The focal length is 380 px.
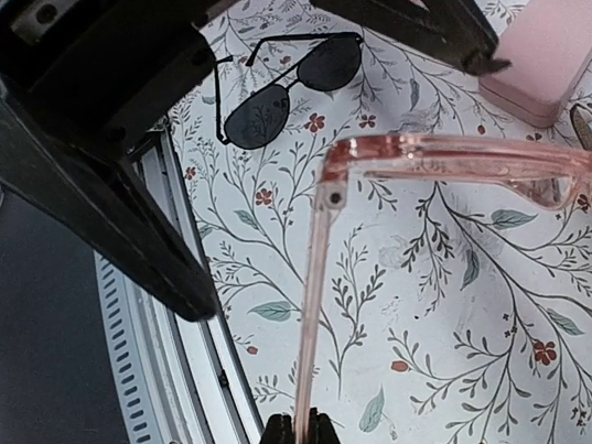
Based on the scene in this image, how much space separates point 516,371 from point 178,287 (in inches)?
8.10

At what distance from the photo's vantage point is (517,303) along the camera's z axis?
0.199 meters

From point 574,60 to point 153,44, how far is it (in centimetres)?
27.6

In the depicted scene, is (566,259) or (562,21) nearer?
(566,259)

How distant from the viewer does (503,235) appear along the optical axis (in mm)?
218

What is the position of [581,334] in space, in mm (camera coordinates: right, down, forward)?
(172, 66, 174)

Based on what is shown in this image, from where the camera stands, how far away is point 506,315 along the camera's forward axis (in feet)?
0.654

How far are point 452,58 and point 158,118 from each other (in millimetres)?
100

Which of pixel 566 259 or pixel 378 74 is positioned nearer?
pixel 566 259

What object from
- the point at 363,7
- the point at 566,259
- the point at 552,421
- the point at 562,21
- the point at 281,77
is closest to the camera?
the point at 363,7

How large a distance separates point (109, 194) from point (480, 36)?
9.5 cm

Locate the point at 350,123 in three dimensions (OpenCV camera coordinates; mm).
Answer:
(44, -80, 299)

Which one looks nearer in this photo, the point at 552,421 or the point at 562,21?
the point at 552,421

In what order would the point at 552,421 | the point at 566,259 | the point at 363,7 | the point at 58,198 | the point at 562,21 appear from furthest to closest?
the point at 562,21 > the point at 566,259 > the point at 552,421 > the point at 363,7 > the point at 58,198

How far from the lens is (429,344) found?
21.2 cm

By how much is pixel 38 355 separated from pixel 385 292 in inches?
15.63

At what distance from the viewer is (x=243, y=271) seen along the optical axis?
285 mm

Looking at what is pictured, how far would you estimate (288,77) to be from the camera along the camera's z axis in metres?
0.348

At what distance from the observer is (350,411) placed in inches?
8.44

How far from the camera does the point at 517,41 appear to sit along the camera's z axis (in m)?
0.232

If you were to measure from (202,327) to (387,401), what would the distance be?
0.151 meters

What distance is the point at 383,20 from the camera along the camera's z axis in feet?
0.349

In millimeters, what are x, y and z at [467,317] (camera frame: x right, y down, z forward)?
(105, 58, 209)
